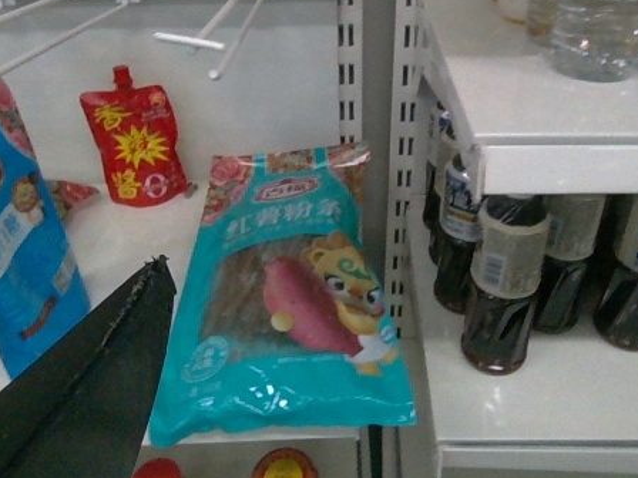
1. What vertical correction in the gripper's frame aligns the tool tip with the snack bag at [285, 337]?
down by 29.2 cm
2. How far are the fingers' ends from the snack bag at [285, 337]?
approx. 38.7 cm
